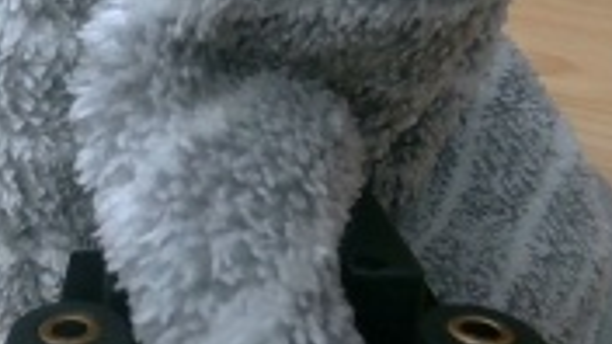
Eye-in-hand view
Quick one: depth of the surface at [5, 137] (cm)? 8.8 cm
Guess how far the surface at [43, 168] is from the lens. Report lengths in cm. 8.9 cm
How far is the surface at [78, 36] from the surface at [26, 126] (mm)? 13 mm
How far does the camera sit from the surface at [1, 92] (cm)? 8.7 cm
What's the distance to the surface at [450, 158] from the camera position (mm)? 135 mm
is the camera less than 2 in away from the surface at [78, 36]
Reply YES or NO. NO
